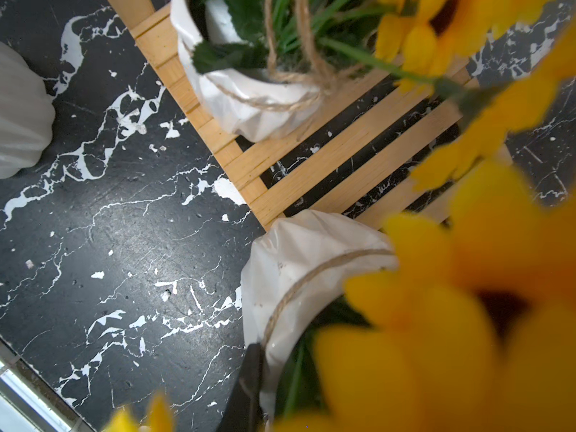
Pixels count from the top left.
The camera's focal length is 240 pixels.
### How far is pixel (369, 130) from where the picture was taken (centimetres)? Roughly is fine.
Approximately 20cm

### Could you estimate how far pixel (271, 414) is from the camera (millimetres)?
Approximately 67mm

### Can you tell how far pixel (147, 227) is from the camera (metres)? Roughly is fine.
Approximately 0.19m

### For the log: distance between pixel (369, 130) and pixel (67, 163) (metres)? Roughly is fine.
Approximately 0.23m

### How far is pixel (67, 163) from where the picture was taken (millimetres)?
Approximately 173mm

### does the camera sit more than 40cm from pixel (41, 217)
No

